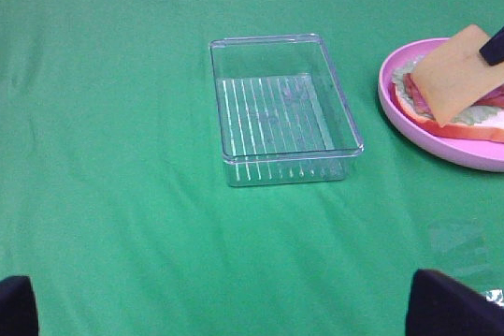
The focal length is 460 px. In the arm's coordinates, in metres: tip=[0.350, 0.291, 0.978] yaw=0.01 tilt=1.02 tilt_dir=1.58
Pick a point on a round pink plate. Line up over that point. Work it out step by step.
Round pink plate: pixel (480, 154)
Going straight down, the gripper lands: below the picture
Gap right in the picture ≈ 0.257 m
Gap up in the picture ≈ 0.250 m
Picture right, in the arm's axes = (cos(yaw), sin(yaw)) = (cos(0.01), sin(0.01)) = (1.000, 0.010)
Picture up, in the arm's axes = (-sin(yaw), cos(yaw)) = (-0.010, 1.000)
Move = gap right * picture right + gap up * picture up = 0.257 * (1.000, 0.010) + 0.250 * (-0.010, 1.000) = (0.255, 0.253) m
Target = tip + move = (0.350, 0.291) + (0.255, 0.253) = (0.605, 0.544) m
Distance to move = sqrt(0.255^2 + 0.253^2) = 0.359 m
Lined up to begin with (within 0.02 m)? 0.359 >= 0.02, so no
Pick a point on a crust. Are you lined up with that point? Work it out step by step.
Crust: pixel (453, 129)
Going straight down, the gripper lands: below the picture
Gap right in the picture ≈ 0.248 m
Gap up in the picture ≈ 0.294 m
Picture right, in the arm's axes = (cos(yaw), sin(yaw)) = (cos(0.01), sin(0.01)) = (1.000, 0.010)
Picture up, in the arm's axes = (-sin(yaw), cos(yaw)) = (-0.010, 1.000)
Move = gap right * picture right + gap up * picture up = 0.248 * (1.000, 0.010) + 0.294 * (-0.010, 1.000) = (0.245, 0.296) m
Target = tip + move = (0.350, 0.291) + (0.245, 0.296) = (0.595, 0.587) m
Distance to move = sqrt(0.245^2 + 0.296^2) = 0.384 m
Lined up (within 0.02 m)? 0.384 >= 0.02, so no
